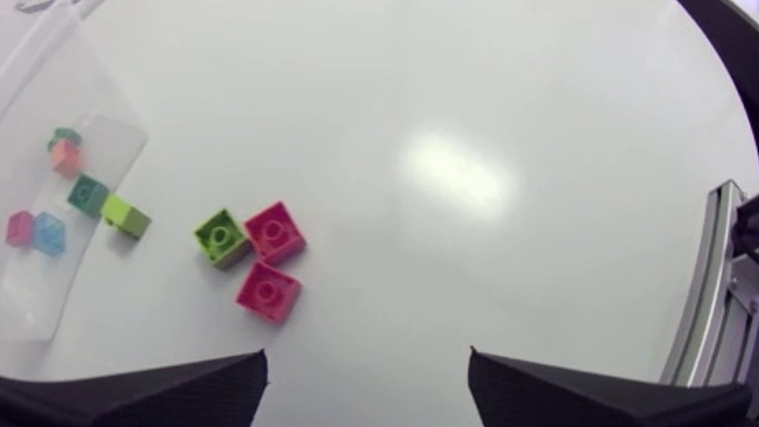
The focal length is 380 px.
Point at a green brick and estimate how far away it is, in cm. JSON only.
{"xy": [219, 237], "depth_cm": 25.5}
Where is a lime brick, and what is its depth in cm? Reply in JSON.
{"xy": [131, 217], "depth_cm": 25.5}
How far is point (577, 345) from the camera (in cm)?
23.9
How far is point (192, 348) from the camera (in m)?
0.25
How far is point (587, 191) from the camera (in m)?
0.27
